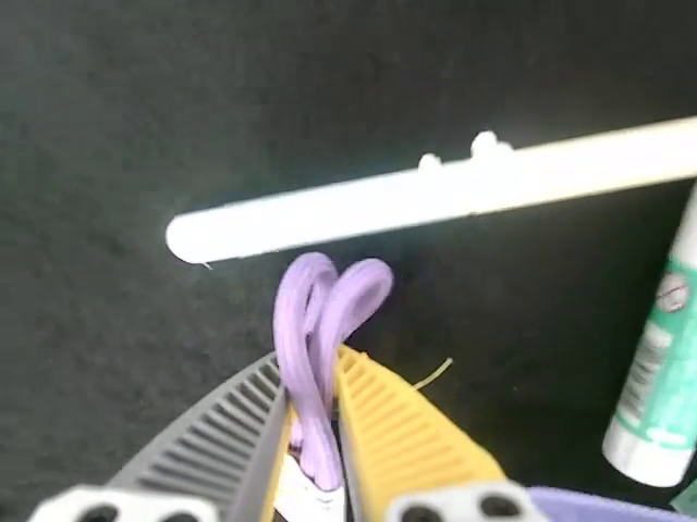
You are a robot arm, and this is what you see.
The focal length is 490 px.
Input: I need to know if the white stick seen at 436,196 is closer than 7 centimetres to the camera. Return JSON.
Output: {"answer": false}
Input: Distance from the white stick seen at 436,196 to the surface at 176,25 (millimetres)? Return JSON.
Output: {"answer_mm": 65}
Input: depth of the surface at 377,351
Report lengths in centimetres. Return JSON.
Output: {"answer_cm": 14.0}
